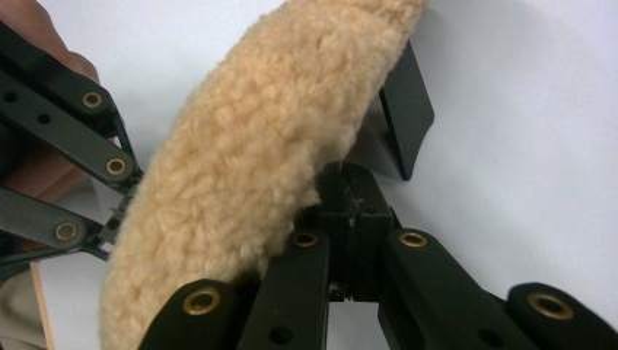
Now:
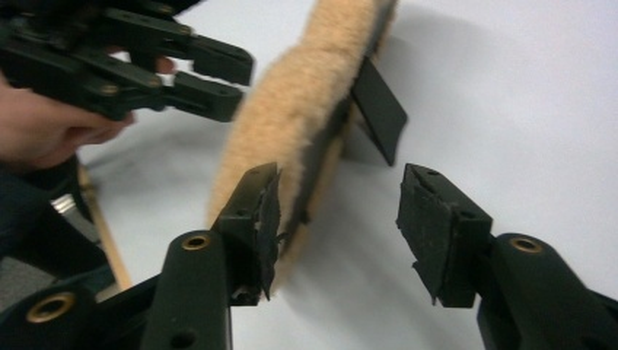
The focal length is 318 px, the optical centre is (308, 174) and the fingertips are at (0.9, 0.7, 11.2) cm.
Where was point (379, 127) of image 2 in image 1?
[401, 131]
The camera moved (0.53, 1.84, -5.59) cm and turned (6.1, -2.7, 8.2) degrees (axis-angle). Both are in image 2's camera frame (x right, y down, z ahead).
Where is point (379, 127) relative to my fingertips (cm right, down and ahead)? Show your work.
Same point in image 1: (401, 131)
Lens distortion: small
Without the rotation = (401, 131) rotated by (-6.1, 2.7, -8.2) degrees = (412, 151)
Disparity in x = 412 − 379 = 33 px
Pixels from centre = 412 − 308 = 104 px
Depth = (focal length × move right − pixels from centre × move ahead) / disparity = (318 × 0.53 − 104 × (-5.59)) / 33 = (168.54 − (-581.36)) / 33 = 749.9 / 33 = 22.7 cm
Right of the camera = (x − centre x) × depth / focal length = (379 − 308) × 22.7 / 318 = 5.1 cm
Down from the camera = (y − centre y) × depth / focal length = (127 − 174) × 22.7 / 318 = -3.4 cm
From the fingertips = (right, down, depth) − fingertips = (5.1, -3.4, 22.7) − (0.9, 0.7, 11.2) = (4.2, -4.1, 11.5) cm
Between the fingers? no
